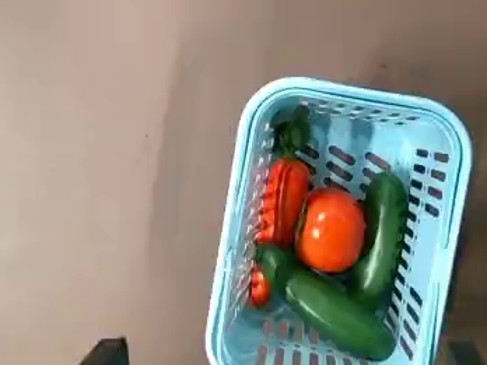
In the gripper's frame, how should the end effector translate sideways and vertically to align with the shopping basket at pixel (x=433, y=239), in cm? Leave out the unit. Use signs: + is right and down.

(10.9, 6.0)

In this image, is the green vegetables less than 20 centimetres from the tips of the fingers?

No.

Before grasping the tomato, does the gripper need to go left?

No.

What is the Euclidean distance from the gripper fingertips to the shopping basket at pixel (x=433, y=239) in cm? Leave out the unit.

35.4

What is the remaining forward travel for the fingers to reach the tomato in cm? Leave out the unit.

37.4

